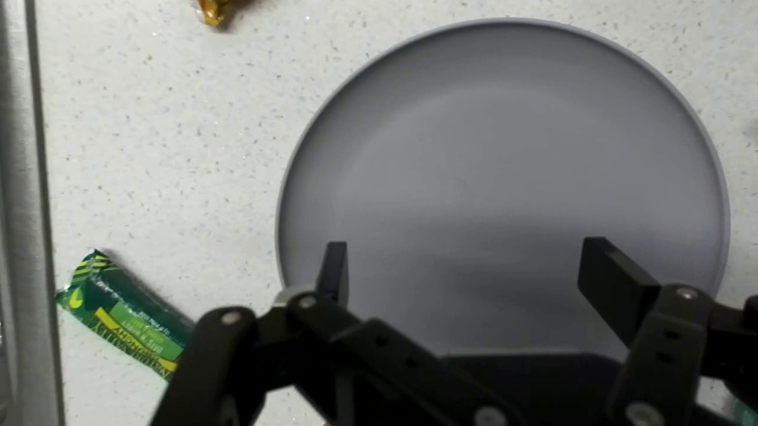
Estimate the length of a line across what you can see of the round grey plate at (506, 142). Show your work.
Physical size ≈ 25.6 cm
Edge pixels: (285, 183), (725, 190)
Apparent size = sqrt((725 - 285)^2 + (190 - 183)^2) = 440 px
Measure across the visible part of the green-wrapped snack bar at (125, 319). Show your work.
Physical size ≈ 4.1 cm
Edge pixels: (109, 341), (147, 291)
Apparent size = sqrt((147 - 109)^2 + (341 - 291)^2) = 63 px
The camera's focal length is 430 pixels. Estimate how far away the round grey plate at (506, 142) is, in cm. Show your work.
Depth = focal length * physical size / apparent size = 430 * 25.6 / 440 = 25.0 cm
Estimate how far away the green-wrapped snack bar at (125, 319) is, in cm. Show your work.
Depth = focal length * physical size / apparent size = 430 * 4.1 / 63 = 28.0 cm
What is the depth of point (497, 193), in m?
0.264
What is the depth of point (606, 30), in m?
0.238
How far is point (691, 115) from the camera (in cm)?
23.6
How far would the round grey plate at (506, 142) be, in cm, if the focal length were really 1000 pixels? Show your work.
Depth = focal length * physical size / apparent size = 1000 * 25.6 / 440 = 58.2 cm
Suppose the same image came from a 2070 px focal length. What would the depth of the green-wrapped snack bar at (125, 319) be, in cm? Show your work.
Depth = focal length * physical size / apparent size = 2070 * 4.1 / 63 = 134.7 cm
